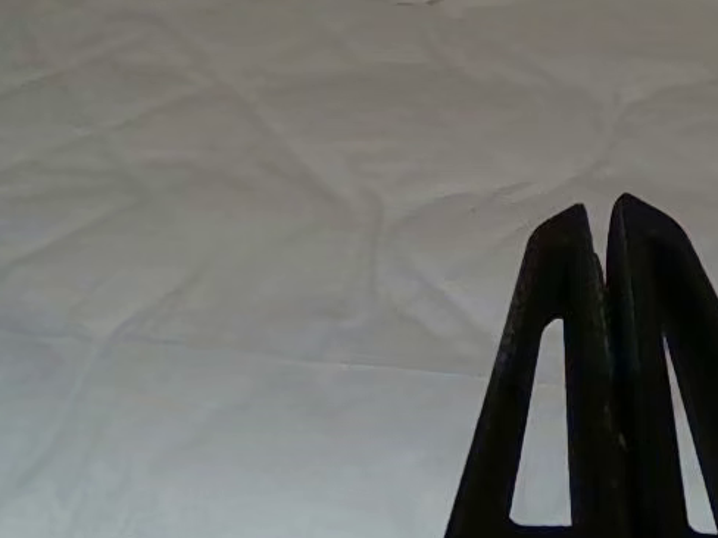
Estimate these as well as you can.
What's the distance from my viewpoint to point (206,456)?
about 54.1 centimetres
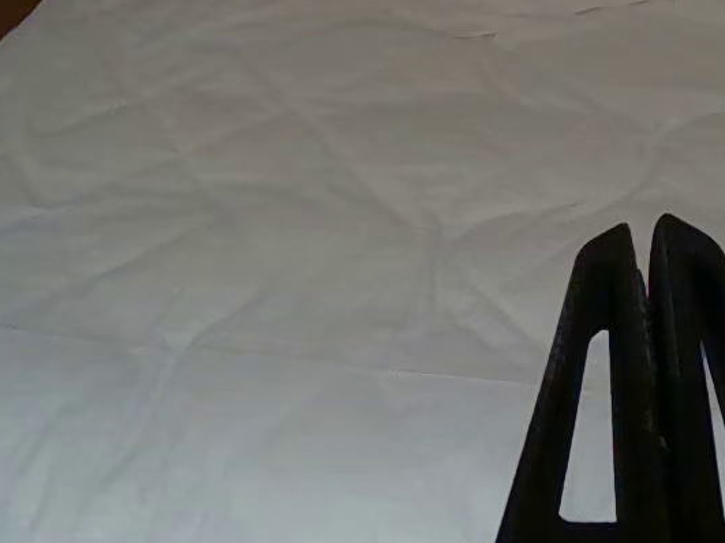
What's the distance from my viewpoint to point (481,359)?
about 56.1 centimetres
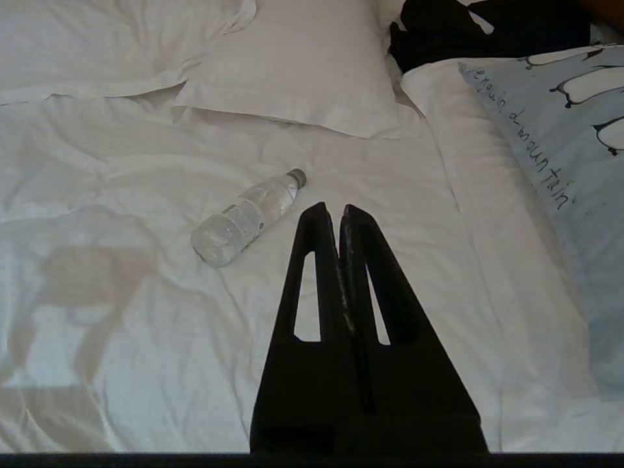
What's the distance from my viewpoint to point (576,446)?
about 39.3 centimetres
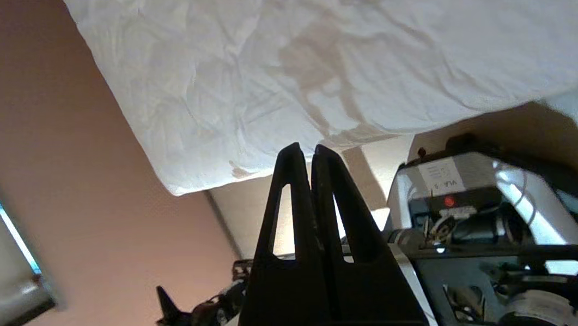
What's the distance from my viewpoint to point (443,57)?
about 52.2 centimetres
